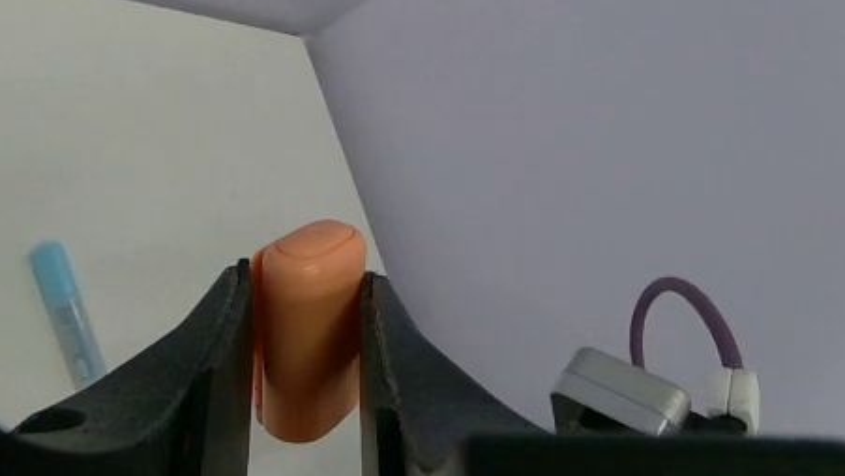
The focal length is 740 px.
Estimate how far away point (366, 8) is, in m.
0.91
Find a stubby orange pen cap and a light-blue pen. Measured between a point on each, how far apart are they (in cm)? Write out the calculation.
Stubby orange pen cap: pixel (310, 270), depth ≈ 13.4 cm
Light-blue pen: pixel (47, 259), depth ≈ 51.5 cm
Difference in the image plane ≈ 20.4 cm
Depth difference = 51.5 - 13.4 = 38.1 cm
Straight-line distance = √(difference in the image plane² + depth difference²) = √(20.4² + 38.1²) = 43.2 cm
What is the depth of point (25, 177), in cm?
54.2
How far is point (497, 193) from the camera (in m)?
0.83
